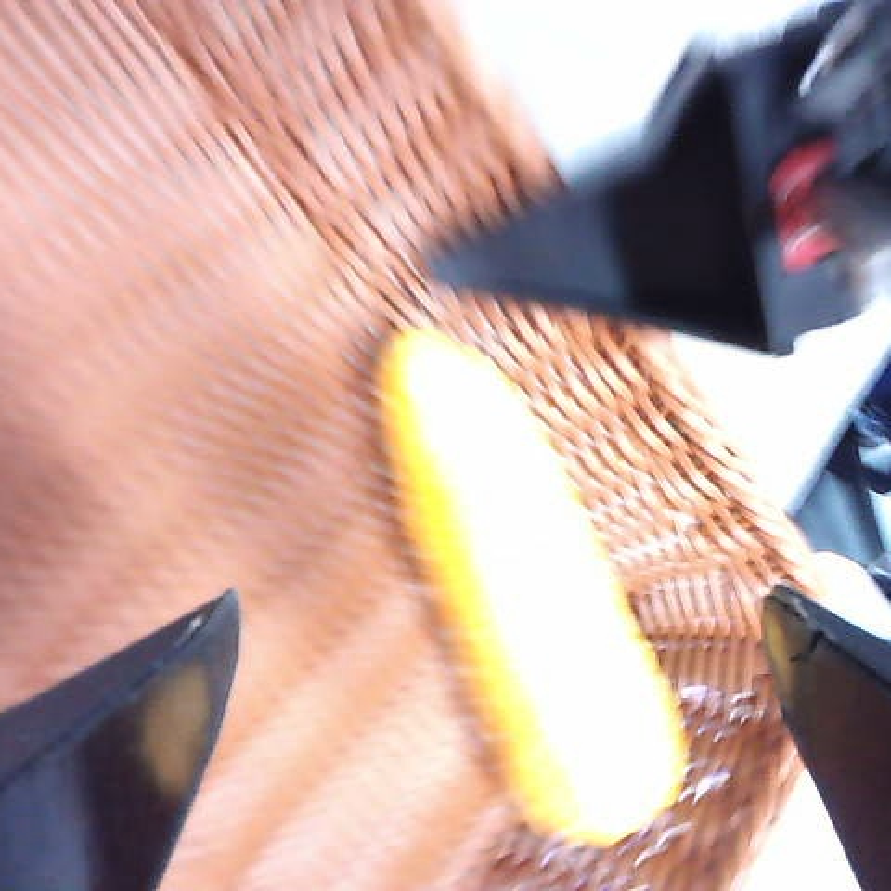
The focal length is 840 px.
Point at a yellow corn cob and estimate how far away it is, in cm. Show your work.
Location: (567, 685)
Endpoints: (414, 330), (629, 832)
Apparent size = √((629 − 414)² + (832 − 330)²) = 546 px
True size ≈ 16.4 cm
Depth = focal length × true size / apparent size = 840 × 16.4 / 546 = 25.2 cm
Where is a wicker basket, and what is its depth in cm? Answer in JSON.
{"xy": [71, 450], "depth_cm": 21.3}
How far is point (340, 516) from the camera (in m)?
0.250
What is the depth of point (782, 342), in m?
0.190
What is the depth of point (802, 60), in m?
0.170
